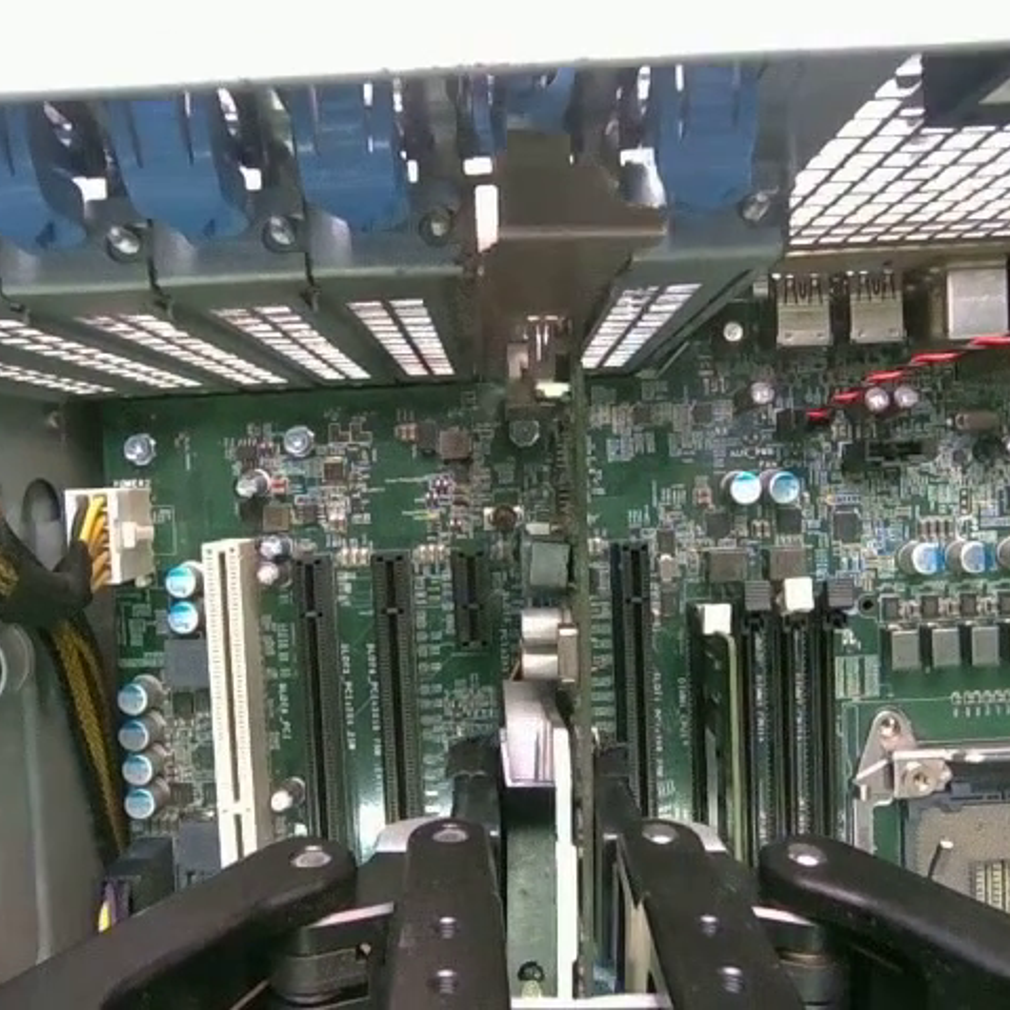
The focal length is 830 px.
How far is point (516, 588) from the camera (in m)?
0.22
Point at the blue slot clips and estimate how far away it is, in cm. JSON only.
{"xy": [341, 158], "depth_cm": 9.4}
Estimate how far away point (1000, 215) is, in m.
0.16
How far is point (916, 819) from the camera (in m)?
0.22
